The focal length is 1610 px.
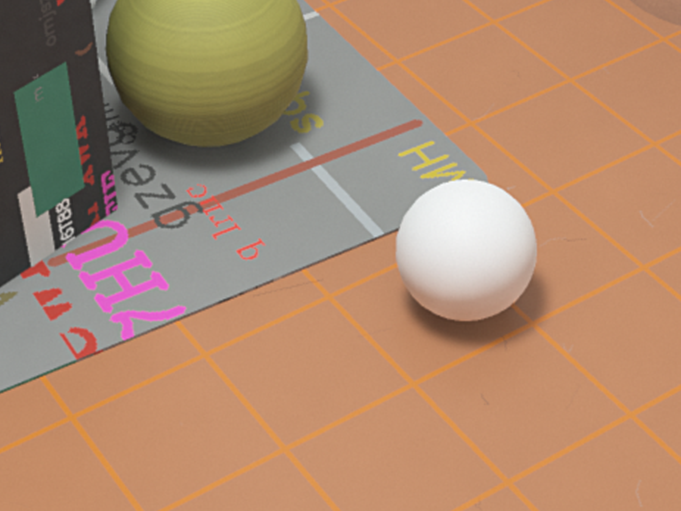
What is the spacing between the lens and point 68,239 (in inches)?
20.61

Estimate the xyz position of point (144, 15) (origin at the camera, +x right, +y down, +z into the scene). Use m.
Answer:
(-0.064, -0.078, 0.523)

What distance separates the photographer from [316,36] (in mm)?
611

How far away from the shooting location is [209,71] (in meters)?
0.519

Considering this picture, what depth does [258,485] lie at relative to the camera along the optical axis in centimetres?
45.2

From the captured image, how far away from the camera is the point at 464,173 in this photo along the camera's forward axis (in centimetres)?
55.0

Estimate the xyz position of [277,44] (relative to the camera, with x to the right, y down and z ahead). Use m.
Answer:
(-0.021, -0.069, 0.527)

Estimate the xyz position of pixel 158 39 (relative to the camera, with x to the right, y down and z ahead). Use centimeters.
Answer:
(-5.9, -7.0, 51.9)

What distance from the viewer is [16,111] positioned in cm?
47.8

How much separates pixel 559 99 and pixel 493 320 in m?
0.117

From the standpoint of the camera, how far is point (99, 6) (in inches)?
24.67

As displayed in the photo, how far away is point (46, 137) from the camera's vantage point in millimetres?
493

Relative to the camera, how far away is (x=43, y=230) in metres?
0.512
